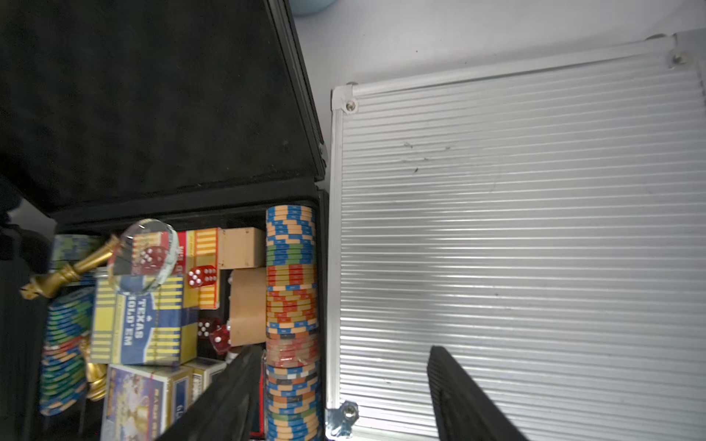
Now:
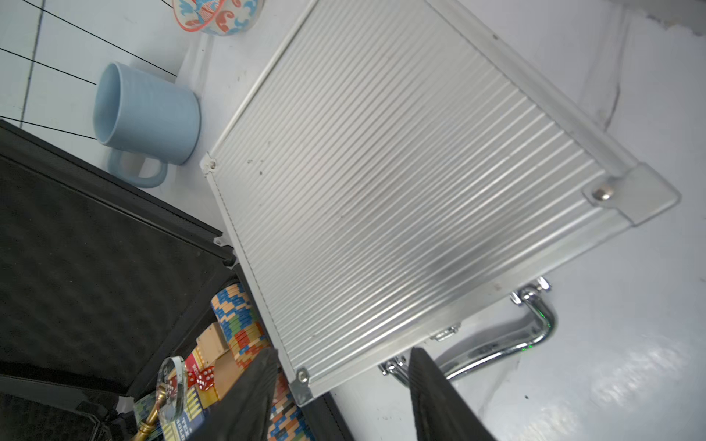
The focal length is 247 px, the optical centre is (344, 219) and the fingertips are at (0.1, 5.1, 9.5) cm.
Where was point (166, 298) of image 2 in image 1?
[201, 155]
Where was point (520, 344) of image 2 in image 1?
out of view
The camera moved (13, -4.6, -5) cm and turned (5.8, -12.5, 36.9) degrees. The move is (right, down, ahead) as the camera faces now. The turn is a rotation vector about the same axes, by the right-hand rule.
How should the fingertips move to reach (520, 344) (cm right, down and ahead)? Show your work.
Match in image 1: out of view, so can't triangulate
Estimated depth ≈ 15.4 cm
Right of the camera ≈ 11.0 cm
Down from the camera ≈ 7.3 cm
From the fingertips = (right, down, depth) − fingertips = (11.0, 7.3, 15.4) − (0.1, 5.1, 9.5) = (10.9, 2.2, 5.9) cm
Between the fingers? no
